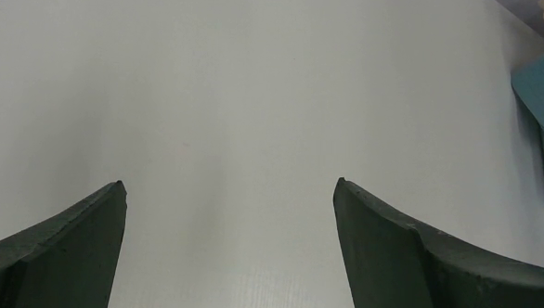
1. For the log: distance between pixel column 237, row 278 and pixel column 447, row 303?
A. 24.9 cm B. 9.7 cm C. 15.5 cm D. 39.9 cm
A
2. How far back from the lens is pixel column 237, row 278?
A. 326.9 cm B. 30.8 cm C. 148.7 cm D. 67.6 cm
B
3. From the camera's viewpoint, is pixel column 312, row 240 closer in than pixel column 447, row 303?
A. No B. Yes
A
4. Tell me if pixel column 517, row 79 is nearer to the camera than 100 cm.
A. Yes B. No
A
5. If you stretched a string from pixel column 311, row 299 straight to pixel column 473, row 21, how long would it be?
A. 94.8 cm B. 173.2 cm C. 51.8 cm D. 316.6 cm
C
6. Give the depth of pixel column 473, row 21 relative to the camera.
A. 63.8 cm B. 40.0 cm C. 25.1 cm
A
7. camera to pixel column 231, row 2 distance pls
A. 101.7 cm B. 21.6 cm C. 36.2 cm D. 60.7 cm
C
